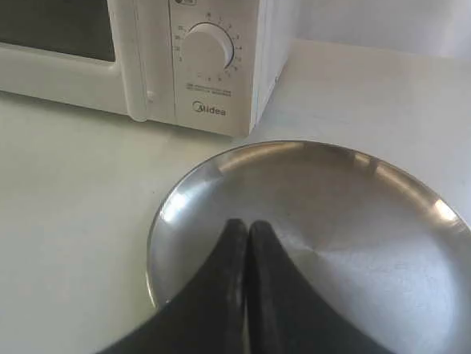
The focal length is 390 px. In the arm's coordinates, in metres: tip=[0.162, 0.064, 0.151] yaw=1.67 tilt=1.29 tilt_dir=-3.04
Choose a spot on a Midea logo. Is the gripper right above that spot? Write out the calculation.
Midea logo: at (210, 109)
Where the gripper would land: below the image
Gap right in the image ≈ -0.034 m
Gap up in the image ≈ 0.283 m
Image right, in the arm's axes = (cos(yaw), sin(yaw)) = (cos(1.67), sin(1.67)) = (-0.099, 0.995)
Image up, in the arm's axes = (-sin(yaw), cos(yaw)) = (-0.995, -0.099)
Move = gap right · image right + gap up · image up = -0.034 · (-0.099, 0.995) + 0.283 · (-0.995, -0.099) = (-0.278, -0.062) m
Target = tip + move = (0.162, 0.064) + (-0.278, -0.062) = (-0.116, 0.002) m
Distance to move = √((-0.278)² + (-0.062)²) = 0.285 m
Lined up (within 0.02 m)? 0.285 ≥ 0.02, so no
